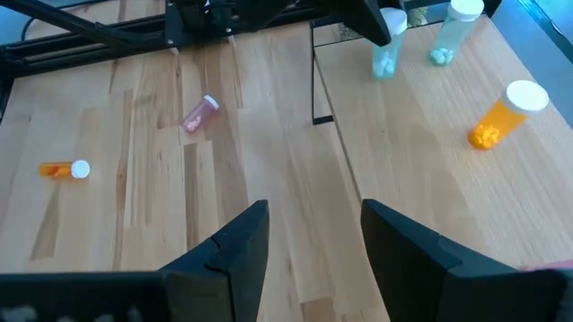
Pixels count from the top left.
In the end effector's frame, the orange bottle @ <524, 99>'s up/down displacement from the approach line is 26 mm up.
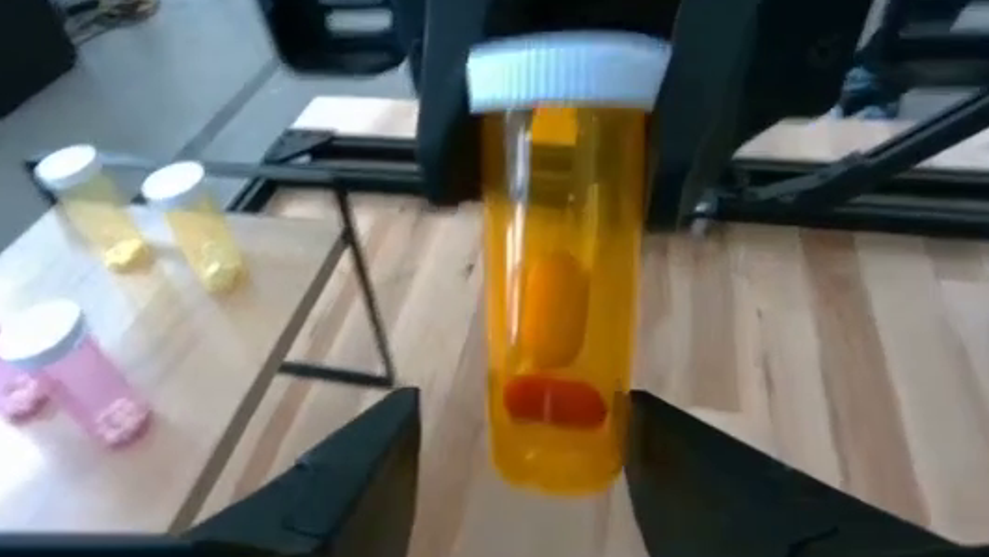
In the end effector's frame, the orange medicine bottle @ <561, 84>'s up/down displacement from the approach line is 57 mm up.
